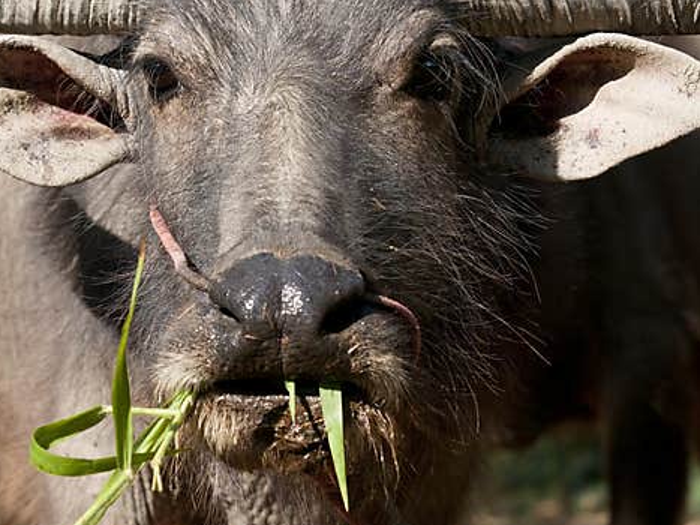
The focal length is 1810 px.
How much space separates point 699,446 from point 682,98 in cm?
342

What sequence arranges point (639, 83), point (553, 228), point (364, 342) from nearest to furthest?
point (364, 342) → point (639, 83) → point (553, 228)

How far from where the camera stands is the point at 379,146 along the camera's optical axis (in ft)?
11.1

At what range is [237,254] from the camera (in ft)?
10.1

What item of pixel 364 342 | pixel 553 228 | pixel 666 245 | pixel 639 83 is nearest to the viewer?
pixel 364 342

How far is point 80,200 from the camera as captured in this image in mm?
3880

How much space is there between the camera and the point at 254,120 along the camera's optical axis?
331 cm

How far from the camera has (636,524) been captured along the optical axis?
17.9 ft

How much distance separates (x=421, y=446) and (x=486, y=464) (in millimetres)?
648

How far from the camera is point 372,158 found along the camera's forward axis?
3352 millimetres

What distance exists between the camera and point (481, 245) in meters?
3.67

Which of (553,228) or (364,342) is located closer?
(364,342)

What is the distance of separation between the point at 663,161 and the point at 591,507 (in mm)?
5308

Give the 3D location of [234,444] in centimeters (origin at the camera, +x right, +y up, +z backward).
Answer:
(-20, -32, -314)

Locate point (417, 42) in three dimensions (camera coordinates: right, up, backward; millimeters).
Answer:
(128, 418, -3456)

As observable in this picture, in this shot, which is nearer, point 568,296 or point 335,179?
point 335,179

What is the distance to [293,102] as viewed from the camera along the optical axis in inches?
130

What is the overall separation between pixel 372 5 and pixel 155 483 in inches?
39.1

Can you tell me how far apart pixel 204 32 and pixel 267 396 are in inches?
30.3

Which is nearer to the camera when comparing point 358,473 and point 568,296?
point 358,473

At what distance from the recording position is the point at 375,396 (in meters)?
3.13

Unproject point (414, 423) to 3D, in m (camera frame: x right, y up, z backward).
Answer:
(0.12, -0.30, -3.39)

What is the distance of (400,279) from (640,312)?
6.98 ft
